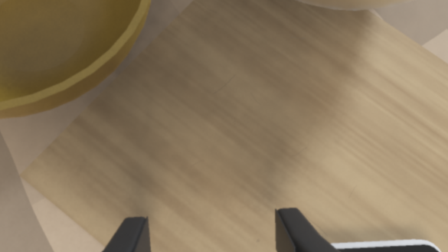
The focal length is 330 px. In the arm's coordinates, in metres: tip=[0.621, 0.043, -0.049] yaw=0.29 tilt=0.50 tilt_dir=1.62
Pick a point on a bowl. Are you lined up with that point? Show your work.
Bowl: at (51, 14)
Spot straight below the gripper: (208, 232)
Error right in the picture ≈ -0.079 m
Error up in the picture ≈ 0.115 m
Picture right, in the arm's axes = (cos(yaw), sin(yaw)) = (cos(0.29), sin(0.29)) = (0.958, 0.286)
Picture up, in the arm's axes = (-sin(yaw), cos(yaw)) = (-0.286, 0.958)
Move = error right * picture right + error up * picture up = -0.079 * (0.958, 0.286) + 0.115 * (-0.286, 0.958) = (-0.109, 0.088) m
Target = tip + move = (0.621, 0.043) + (-0.109, 0.088) = (0.512, 0.131) m
Length of the move = sqrt((-0.109)^2 + 0.088^2) = 0.140 m
Lined up (within 0.02 m)? 0.140 >= 0.02, so no
